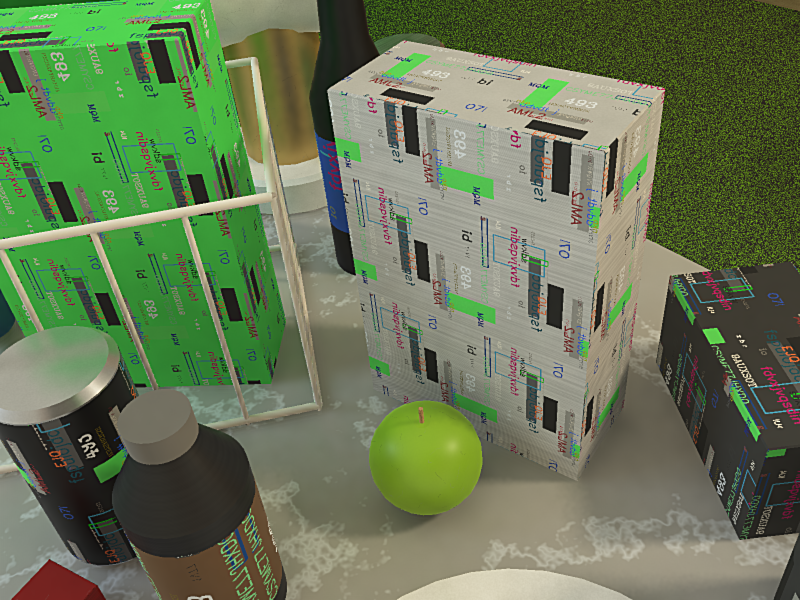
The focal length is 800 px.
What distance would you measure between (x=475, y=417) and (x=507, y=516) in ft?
0.202

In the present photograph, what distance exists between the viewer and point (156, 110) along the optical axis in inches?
16.04

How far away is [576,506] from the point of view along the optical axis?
0.438 m

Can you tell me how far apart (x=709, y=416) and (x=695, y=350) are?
0.037 meters

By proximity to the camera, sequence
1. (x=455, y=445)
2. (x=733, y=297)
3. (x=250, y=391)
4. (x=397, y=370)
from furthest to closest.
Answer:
1. (x=250, y=391)
2. (x=397, y=370)
3. (x=733, y=297)
4. (x=455, y=445)

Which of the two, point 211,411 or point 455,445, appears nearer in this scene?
point 455,445

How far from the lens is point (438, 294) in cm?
42.7

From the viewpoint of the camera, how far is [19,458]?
0.379 m

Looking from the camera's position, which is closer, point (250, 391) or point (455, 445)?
point (455, 445)

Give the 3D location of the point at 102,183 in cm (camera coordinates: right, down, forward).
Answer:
(-16.3, -6.4, 43.7)

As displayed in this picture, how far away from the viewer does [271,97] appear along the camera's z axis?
2.127 ft

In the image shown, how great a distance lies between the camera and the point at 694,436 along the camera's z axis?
0.461 m

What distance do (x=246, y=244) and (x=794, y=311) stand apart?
0.315 m

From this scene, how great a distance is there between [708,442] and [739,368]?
0.178 ft

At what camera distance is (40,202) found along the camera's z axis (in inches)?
17.61

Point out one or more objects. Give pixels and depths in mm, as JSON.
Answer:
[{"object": "box", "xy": [740, 387], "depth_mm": 398}]

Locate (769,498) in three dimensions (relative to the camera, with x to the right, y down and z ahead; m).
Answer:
(0.181, 0.097, 0.392)

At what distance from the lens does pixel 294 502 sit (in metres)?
0.457
